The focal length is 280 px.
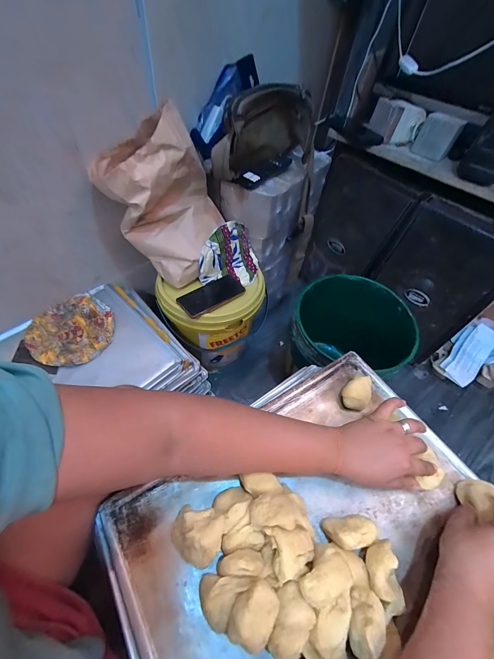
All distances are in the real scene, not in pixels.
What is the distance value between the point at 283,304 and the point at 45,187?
77.1 cm

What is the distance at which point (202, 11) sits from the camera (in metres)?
0.428

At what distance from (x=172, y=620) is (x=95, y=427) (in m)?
0.234

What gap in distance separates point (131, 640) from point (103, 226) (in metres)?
0.672

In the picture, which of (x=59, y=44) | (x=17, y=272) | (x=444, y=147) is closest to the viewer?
(x=59, y=44)

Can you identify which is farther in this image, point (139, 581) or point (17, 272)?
point (17, 272)

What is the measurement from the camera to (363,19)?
27.72 inches

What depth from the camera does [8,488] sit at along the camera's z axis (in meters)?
0.175

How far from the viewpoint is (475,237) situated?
2.195ft

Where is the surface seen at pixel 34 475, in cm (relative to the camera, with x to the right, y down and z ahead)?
(-14.1, 9.7, 18.3)

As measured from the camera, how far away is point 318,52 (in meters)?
0.814

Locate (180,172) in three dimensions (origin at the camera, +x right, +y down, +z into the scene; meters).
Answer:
(-0.140, -0.333, 0.588)

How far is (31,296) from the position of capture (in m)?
0.621

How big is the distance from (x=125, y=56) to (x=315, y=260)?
822 mm

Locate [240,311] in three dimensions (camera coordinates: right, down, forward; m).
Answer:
(-0.016, -0.044, 0.678)

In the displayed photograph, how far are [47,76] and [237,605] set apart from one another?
63.2cm

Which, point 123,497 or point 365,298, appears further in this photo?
point 365,298

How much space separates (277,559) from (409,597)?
0.168 metres

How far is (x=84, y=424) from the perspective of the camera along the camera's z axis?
232mm

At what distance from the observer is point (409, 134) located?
0.721 meters

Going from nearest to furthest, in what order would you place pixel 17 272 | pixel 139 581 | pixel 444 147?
pixel 139 581
pixel 17 272
pixel 444 147

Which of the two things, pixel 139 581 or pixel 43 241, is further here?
pixel 43 241

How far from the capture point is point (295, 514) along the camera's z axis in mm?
311
